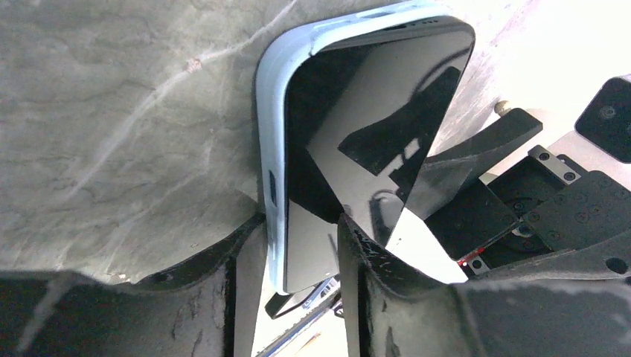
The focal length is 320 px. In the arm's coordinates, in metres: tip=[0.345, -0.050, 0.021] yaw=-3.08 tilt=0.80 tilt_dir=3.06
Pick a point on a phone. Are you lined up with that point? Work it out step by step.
Phone: pixel (358, 74)
Where the gripper would land if lowered straight down: (301, 218)
Gap right in the image ≈ 0.021 m
Gap up in the image ≈ 0.072 m
Image right, in the arm's axes = (cos(yaw), sin(yaw)) = (cos(-3.08), sin(-3.08)) = (-0.998, -0.062)
Image up, in the arm's axes = (-sin(yaw), cos(yaw)) = (0.062, -0.998)
Move = gap right × image right + gap up × image up = 0.021 × (-0.998, -0.062) + 0.072 × (0.062, -0.998) = (-0.016, -0.073) m
New position = tip + move = (0.345, -0.050) + (-0.016, -0.073) = (0.329, -0.123) m
Length of the move = √((-0.016)² + (-0.073)²) = 0.075 m
Lined up (within 0.02 m)? 0.075 ≥ 0.02, so no
